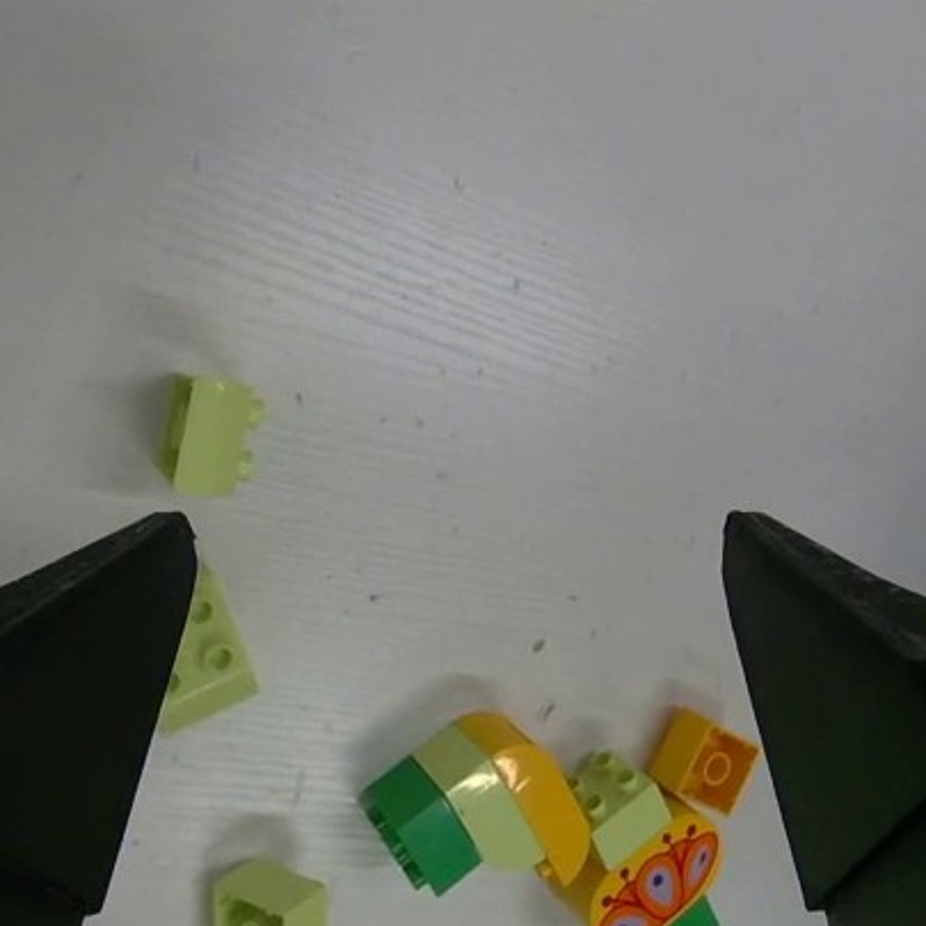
Prompt: Counting pixel columns from the left edge, does the small pale yellow-green single-stud brick at (451,755) sit in a lower-numbered column than the square green lego at (625,805)? Return JSON.
Response: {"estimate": "yes"}

Prompt: Sorting the small pale yellow-green single-stud brick at (451,755) and the square green lego at (625,805) by pixel x in descending order, which comes first, the square green lego at (625,805) or the small pale yellow-green single-stud brick at (451,755)? Return JSON.
Response: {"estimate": "the square green lego"}

